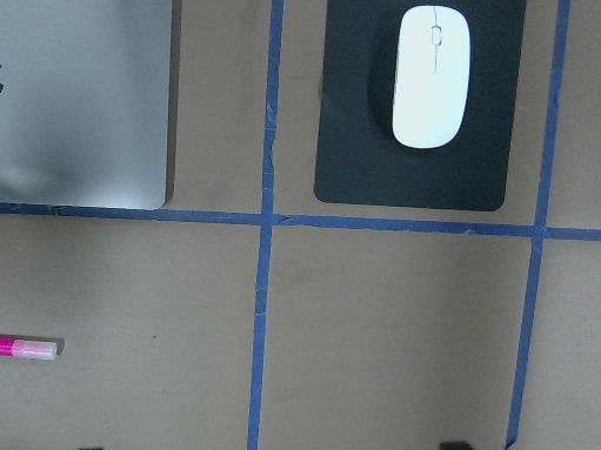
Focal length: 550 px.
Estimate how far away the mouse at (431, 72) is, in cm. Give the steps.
Real size ≈ 11.1 cm
Endpoints: (426, 148), (437, 6)
Size in the image = √((437 - 426)² + (148 - 6)²) = 142 px
Distance = focal length · real size / size in the image = 550 · 11.1 / 142 = 43.0 cm
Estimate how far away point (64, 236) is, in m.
0.48
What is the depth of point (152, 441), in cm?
50.5
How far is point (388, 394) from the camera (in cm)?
49.9
